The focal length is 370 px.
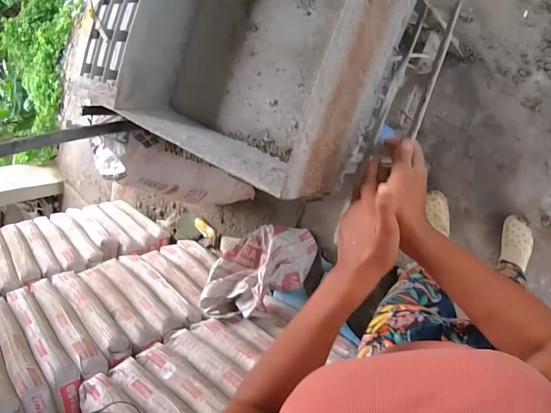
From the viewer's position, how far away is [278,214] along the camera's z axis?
5.247ft

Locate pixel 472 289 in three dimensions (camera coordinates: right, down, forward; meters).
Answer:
(0.205, 0.085, 0.342)

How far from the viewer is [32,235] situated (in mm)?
1507

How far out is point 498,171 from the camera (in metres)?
1.066

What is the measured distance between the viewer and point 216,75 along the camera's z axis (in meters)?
0.669

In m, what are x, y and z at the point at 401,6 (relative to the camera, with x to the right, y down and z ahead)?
(0.152, -0.278, 0.430)

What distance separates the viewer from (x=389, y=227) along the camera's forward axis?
1.217ft

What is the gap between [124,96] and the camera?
2.184 ft

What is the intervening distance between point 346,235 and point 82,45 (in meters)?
1.163

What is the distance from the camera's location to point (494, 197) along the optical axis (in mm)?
1072

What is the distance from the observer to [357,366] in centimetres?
29.4

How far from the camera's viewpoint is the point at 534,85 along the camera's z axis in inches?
37.59

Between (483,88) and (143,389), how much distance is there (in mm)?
1450

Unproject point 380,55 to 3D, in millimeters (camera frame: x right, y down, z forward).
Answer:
(128, -204, 452)
